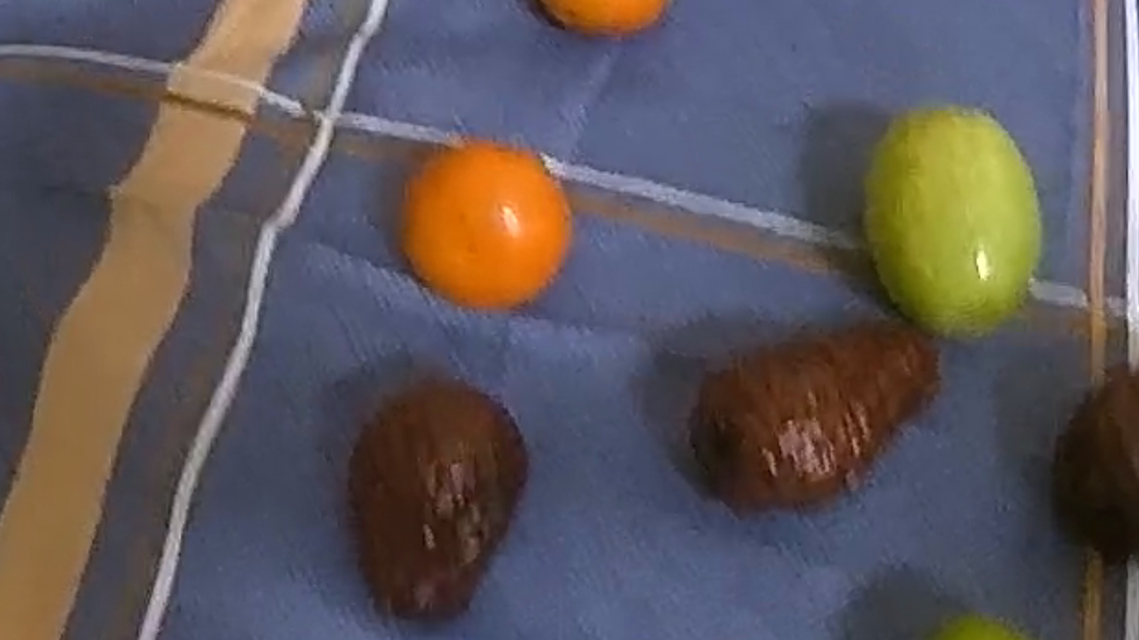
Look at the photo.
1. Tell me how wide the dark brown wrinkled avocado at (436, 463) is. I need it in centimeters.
Just about 3.2 centimeters.
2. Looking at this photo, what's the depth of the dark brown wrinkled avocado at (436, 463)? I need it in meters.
I'd estimate 0.204 meters.
